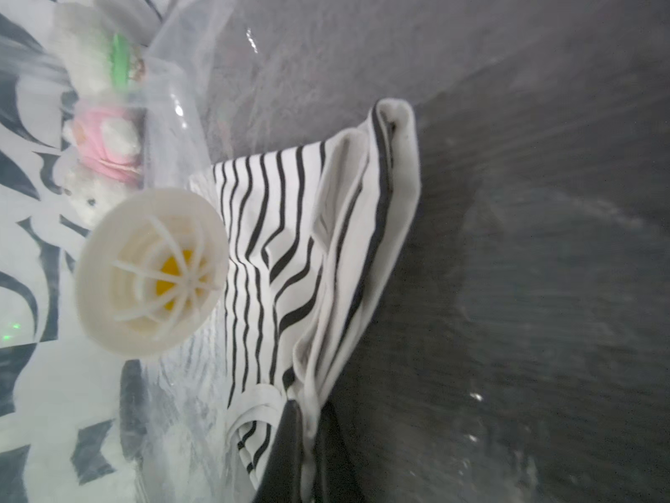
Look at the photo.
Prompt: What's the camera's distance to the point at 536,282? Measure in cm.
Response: approx. 8 cm

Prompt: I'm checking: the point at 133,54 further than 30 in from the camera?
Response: no

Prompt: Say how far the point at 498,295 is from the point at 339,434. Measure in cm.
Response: approx. 6 cm

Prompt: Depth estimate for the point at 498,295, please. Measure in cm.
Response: approx. 9 cm

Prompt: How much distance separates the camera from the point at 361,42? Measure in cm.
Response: approx. 13 cm

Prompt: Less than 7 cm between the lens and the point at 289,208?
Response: no

